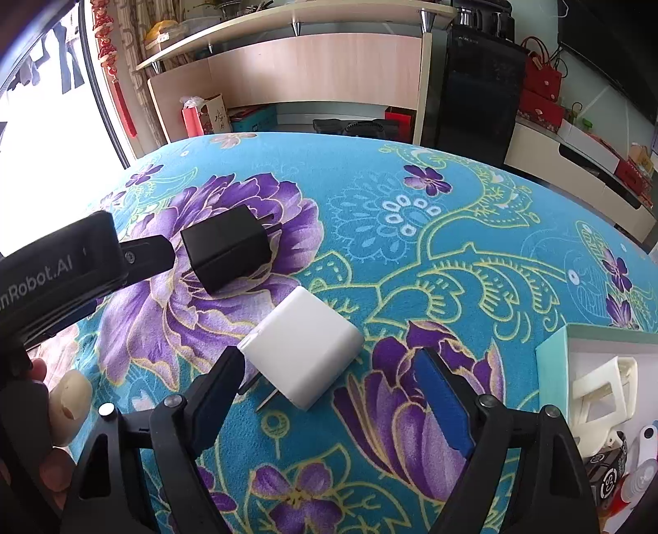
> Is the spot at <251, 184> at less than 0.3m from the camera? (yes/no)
yes
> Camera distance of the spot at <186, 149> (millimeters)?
289mm
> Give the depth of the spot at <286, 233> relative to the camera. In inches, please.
6.8in
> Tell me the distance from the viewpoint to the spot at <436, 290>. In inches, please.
5.4in
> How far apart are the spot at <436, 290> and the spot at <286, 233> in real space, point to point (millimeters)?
106mm
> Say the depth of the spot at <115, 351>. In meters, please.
0.119m
